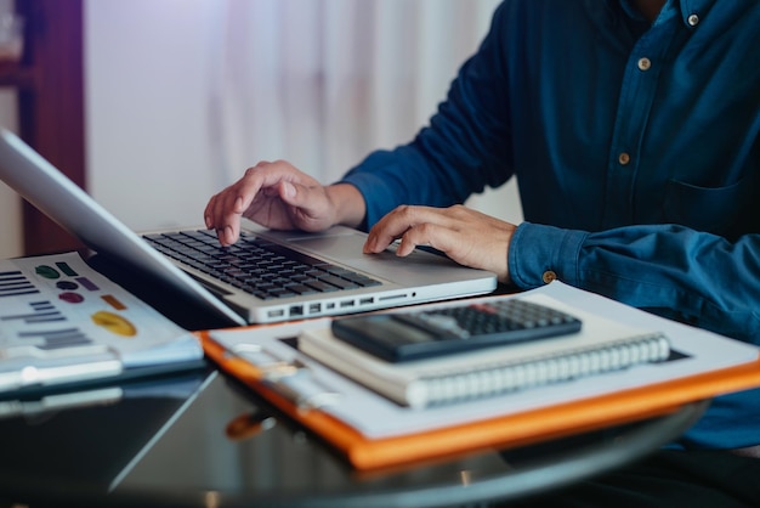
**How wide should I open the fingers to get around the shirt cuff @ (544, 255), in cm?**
approx. 6.8 cm

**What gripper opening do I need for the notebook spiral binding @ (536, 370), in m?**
approx. 0.018 m

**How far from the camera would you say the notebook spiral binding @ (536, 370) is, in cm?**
approx. 98.3 cm

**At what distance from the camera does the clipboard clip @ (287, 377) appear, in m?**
approx. 1.003 m

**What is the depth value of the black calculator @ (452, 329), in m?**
approx. 1.015 m

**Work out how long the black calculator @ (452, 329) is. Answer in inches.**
approx. 6.5 in

